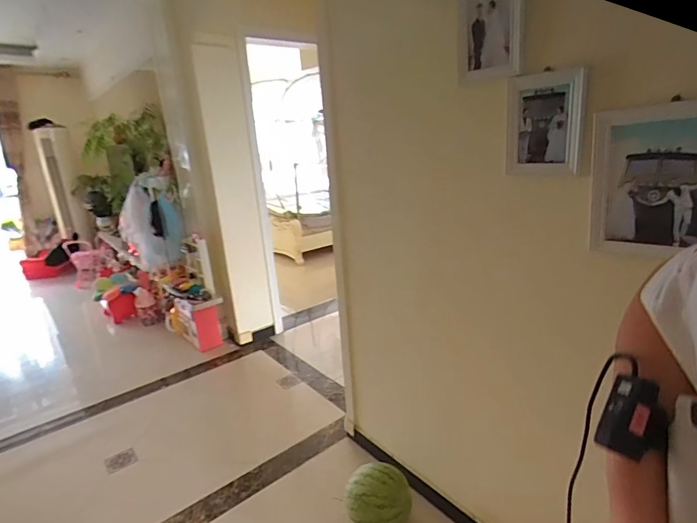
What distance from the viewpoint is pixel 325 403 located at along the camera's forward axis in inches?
101.00

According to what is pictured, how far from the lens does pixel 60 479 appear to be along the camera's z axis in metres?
2.090

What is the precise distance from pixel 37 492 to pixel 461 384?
83.19 inches

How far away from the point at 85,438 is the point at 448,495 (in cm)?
191.7

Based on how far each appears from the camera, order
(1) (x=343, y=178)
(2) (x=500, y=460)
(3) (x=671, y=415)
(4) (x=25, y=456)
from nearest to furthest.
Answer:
(3) (x=671, y=415) < (1) (x=343, y=178) < (2) (x=500, y=460) < (4) (x=25, y=456)

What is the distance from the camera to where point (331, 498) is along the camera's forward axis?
1.622 m

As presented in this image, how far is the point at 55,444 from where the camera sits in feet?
7.014

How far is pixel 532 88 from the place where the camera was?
0.983 metres

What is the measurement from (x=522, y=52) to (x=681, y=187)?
549 mm

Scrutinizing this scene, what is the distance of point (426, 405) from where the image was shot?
1.790 meters

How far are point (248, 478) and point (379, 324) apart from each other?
91.7 cm

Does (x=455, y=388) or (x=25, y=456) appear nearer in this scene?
(x=455, y=388)

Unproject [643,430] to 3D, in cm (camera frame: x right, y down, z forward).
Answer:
(25.2, 14.4, 34.2)

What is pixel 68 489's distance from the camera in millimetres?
2084

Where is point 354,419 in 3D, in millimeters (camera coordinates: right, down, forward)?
(30, 771, 1982)

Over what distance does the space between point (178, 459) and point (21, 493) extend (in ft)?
2.300

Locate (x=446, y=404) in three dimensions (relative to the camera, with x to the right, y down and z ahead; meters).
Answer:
(0.427, 0.623, 1.757)

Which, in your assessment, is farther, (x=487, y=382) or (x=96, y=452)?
(x=96, y=452)

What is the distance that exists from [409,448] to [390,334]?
0.505 meters

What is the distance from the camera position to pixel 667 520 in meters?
0.334

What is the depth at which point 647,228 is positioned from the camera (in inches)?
33.26

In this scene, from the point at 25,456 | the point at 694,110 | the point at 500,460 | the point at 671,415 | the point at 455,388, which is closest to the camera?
the point at 671,415
